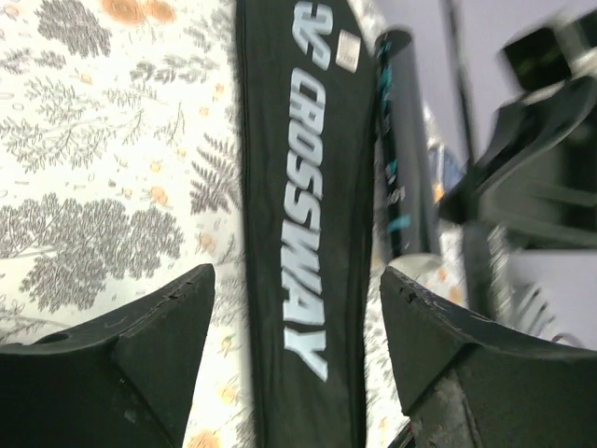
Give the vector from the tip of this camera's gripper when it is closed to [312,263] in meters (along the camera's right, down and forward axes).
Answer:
(0.015, 0.020, 0.248)

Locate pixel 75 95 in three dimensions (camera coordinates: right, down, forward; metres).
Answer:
(-0.192, -0.112, 0.306)

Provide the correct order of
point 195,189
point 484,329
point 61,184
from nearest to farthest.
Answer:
point 484,329 → point 61,184 → point 195,189

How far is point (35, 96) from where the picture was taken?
0.288 meters

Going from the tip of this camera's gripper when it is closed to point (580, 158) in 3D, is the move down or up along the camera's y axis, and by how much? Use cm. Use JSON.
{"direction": "up", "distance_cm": 5.8}

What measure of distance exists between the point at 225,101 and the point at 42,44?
167 mm

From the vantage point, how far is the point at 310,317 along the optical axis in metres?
0.361

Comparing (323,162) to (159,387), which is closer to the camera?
(159,387)

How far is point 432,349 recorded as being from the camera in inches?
3.52

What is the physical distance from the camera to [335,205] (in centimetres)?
43.9

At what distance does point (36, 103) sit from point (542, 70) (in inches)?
14.90

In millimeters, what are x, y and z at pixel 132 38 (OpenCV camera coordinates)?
(-166, -188, 358)

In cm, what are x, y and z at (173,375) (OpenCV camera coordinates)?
(-3.6, 4.2, 10.2)

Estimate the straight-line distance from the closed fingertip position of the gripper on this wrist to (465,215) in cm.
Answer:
9.9

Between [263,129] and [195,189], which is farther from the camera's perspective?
[263,129]

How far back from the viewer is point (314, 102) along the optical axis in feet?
1.560

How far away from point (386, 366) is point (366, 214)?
0.184m

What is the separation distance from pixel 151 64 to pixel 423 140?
1.171 feet

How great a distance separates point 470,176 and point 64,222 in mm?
280

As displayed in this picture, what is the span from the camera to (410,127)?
508mm

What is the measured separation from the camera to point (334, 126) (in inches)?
18.96

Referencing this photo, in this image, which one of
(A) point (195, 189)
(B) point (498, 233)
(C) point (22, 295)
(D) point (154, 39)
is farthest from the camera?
(D) point (154, 39)

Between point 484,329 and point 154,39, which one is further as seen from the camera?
point 154,39

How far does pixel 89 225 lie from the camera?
0.281m

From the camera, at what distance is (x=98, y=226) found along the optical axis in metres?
0.285

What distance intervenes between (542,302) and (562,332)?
2.72 inches

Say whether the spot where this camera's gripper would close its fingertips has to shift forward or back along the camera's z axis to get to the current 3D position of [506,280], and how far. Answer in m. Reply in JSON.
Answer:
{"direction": "forward", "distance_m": 0.025}
